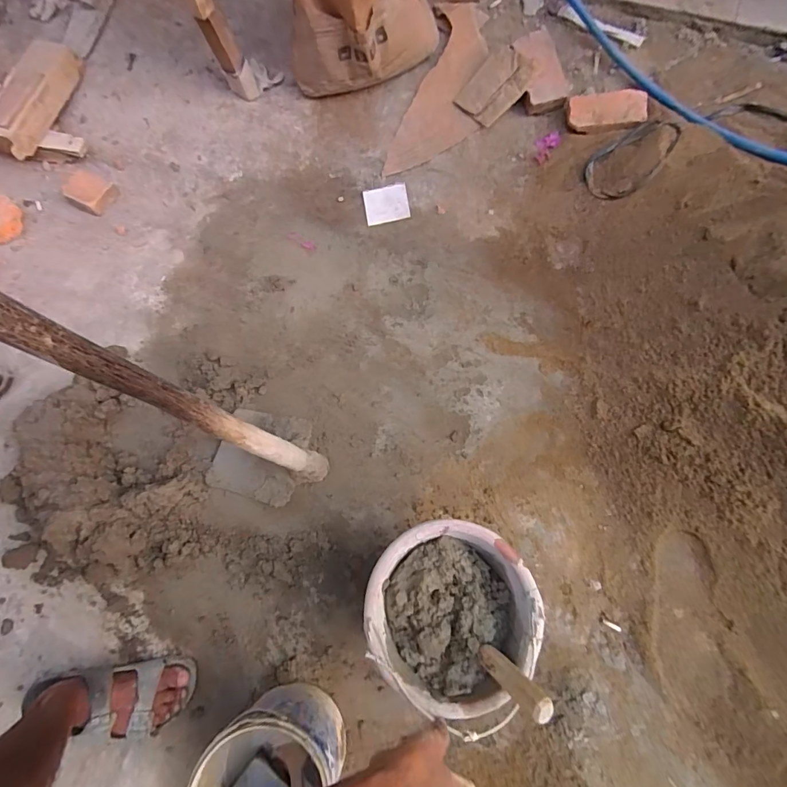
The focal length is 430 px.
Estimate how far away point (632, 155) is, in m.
0.919
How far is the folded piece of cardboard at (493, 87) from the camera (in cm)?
101.0
